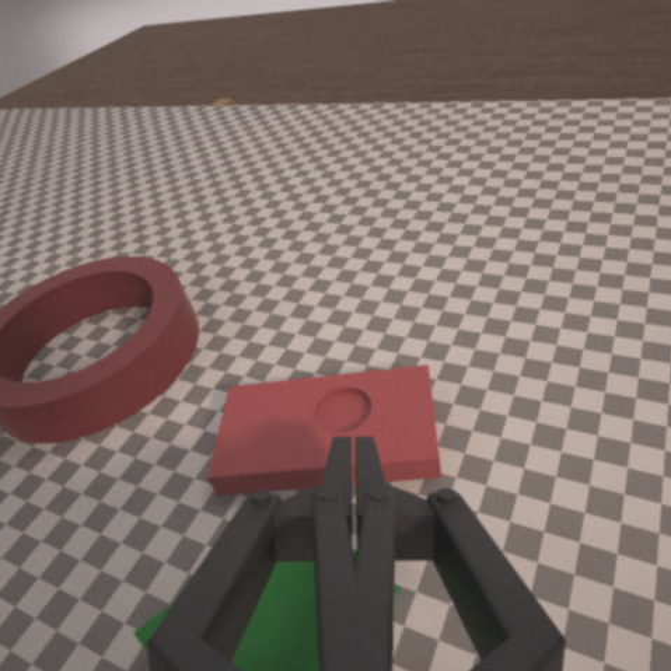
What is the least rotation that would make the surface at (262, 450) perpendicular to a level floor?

90°.

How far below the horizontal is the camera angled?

41°.

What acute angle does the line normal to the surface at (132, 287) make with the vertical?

90°.

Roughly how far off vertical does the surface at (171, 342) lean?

0°.

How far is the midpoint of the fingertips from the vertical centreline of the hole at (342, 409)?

4 centimeters.

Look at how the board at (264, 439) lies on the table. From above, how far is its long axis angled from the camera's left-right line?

2°.

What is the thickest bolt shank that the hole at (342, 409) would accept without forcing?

2 centimeters.

